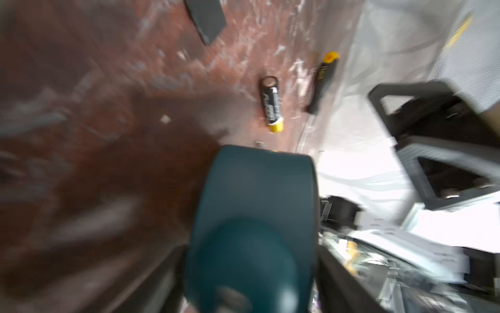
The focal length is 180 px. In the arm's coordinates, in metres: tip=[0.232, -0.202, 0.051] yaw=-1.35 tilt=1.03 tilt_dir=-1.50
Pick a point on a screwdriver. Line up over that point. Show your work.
Screwdriver: at (322, 81)
Where the gripper would land: (194, 220)
Offset right in the picture: about 0.250 m
Offset up in the picture: about 0.033 m
Picture right, in the arm's axes = (cos(yaw), sin(yaw)) = (cos(-1.35), sin(-1.35)) = (0.219, -0.976)
Picture up, in the arm's axes = (-sin(yaw), cos(yaw)) = (0.976, 0.219)
Move = offset right * picture right + offset up * picture up = 0.250 * (0.219, -0.976) + 0.033 * (0.976, 0.219) = (0.087, -0.237) m
Target = tip + move = (0.232, -0.202) + (0.087, -0.237) = (0.319, -0.439) m
Distance to move = sqrt(0.087^2 + (-0.237)^2) = 0.252 m
Lined up before the move (within 0.02 m)? 0.252 >= 0.02, so no
